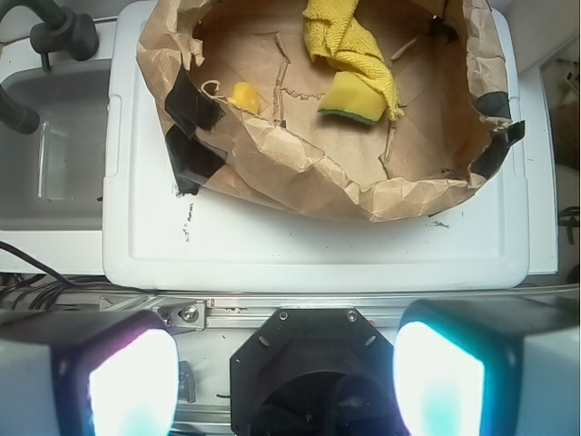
the spot at pixel [295, 74] further than 50 cm from cam
Write 1 for yes and 0 for no.
=> 0
The spot at pixel [292, 38] — depth?
=> 28 cm
From the camera, how far is the spot at pixel [146, 107]?
=> 29 cm
How far back from the lens is the spot at pixel [327, 77]?
=> 28 cm
Distance of the spot at pixel [305, 103] from the lens?
=> 28 cm
Estimate how far from the lens the spot at pixel [458, 214] is.
=> 29 cm
